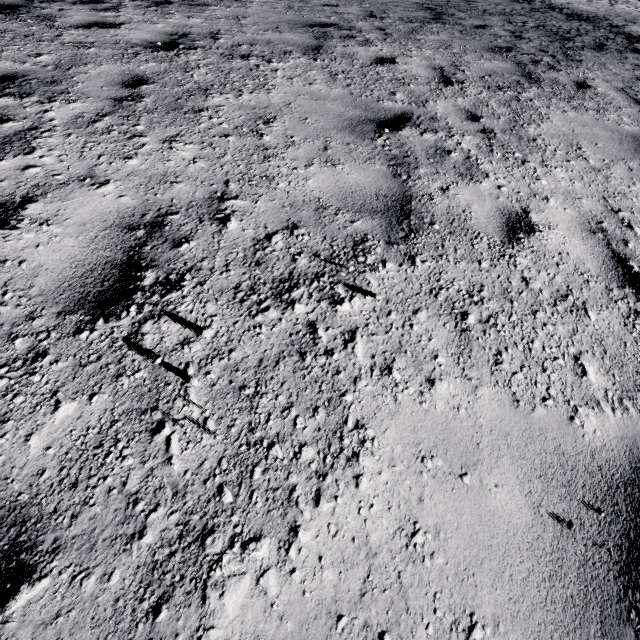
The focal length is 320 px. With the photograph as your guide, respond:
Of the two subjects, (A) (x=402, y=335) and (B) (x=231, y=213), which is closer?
(A) (x=402, y=335)

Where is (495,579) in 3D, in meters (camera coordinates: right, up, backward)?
(0.77, -1.14, -1.40)

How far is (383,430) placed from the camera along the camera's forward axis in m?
1.67

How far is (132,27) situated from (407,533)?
6.54 meters

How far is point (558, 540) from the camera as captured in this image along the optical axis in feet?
5.06

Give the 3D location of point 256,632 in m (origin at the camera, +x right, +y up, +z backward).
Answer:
(-0.23, -1.14, -1.17)

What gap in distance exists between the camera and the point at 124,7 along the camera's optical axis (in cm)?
496

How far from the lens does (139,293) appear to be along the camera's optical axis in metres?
1.89

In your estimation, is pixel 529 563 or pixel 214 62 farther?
pixel 214 62

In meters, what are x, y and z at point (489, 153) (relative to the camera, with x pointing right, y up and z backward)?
(1.98, 1.94, -3.73)

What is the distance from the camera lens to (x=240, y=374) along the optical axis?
1716 millimetres

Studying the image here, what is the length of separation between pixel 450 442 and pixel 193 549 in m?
1.30

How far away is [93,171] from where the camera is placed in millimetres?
2430

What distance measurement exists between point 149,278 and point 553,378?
264 centimetres

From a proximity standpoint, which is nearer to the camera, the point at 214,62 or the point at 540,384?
the point at 540,384

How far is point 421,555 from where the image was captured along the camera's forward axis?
55.1 inches

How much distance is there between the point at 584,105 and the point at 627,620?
23.3 feet

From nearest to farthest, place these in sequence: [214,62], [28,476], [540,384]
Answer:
[28,476] < [540,384] < [214,62]

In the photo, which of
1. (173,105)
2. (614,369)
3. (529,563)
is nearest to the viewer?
(529,563)

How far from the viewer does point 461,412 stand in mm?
1814

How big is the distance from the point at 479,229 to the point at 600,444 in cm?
182

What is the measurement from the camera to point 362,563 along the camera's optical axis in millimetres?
1342

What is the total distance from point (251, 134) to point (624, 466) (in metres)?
3.79
